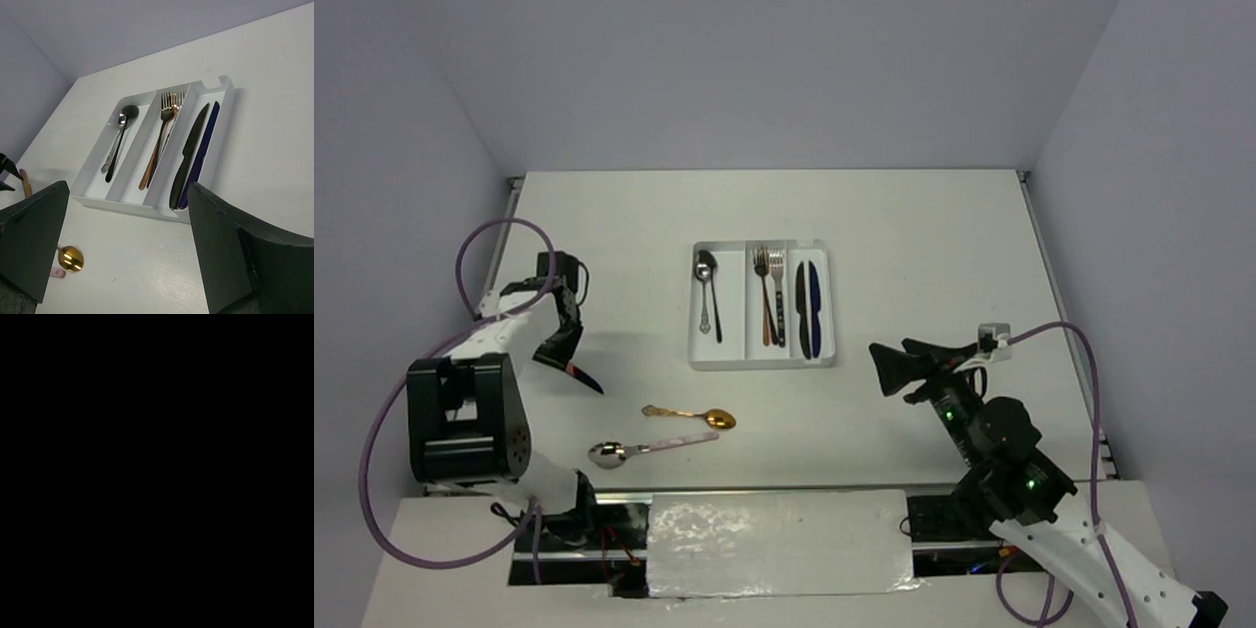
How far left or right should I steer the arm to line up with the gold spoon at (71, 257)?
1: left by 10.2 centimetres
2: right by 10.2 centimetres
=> 1
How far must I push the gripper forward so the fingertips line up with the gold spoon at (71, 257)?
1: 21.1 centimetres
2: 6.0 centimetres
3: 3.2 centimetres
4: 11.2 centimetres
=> 2
